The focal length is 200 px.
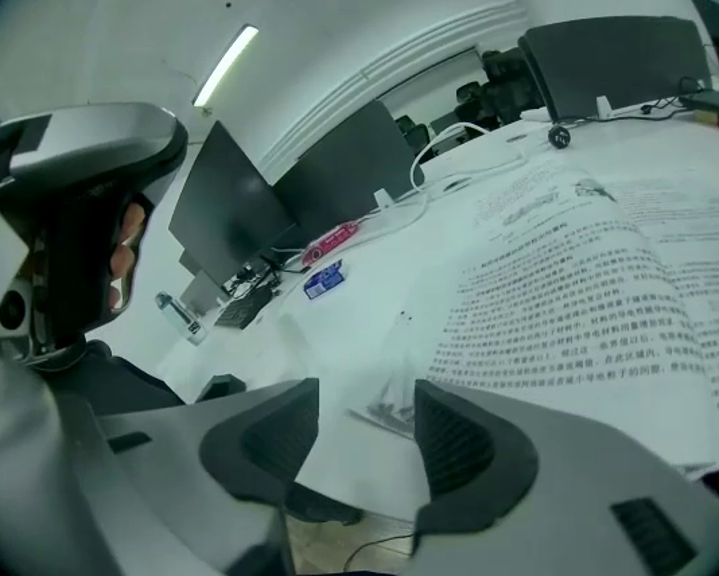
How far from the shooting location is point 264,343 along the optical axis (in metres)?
0.311

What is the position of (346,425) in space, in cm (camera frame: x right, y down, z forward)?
(-0.9, 9.7, 12.9)

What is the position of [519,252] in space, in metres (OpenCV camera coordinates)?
(0.144, -0.031, 0.153)

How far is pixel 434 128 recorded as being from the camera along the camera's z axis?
2.416 metres

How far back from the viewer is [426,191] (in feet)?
1.487

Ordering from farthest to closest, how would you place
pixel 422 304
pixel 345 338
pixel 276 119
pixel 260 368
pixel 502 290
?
pixel 276 119
pixel 260 368
pixel 345 338
pixel 422 304
pixel 502 290

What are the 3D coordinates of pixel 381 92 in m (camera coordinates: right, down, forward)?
(0.334, -3.049, 2.381)

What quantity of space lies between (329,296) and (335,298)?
0.064 ft

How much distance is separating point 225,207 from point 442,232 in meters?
0.615

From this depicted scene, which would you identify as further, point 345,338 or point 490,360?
point 345,338

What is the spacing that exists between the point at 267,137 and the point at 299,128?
23.46 inches

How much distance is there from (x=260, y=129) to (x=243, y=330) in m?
3.733

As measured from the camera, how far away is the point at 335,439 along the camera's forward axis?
124 millimetres

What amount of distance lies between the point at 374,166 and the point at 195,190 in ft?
1.871

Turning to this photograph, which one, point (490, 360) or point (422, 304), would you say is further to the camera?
point (422, 304)

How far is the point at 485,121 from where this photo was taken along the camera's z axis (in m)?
1.754

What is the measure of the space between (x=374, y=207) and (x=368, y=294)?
38.4 centimetres

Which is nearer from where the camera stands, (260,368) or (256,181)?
(260,368)

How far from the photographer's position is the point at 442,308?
16.5cm

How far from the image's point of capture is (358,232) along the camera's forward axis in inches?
20.20

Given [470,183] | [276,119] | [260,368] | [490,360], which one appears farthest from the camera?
[276,119]

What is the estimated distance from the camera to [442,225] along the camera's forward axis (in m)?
0.278

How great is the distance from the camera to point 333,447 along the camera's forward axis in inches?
4.72
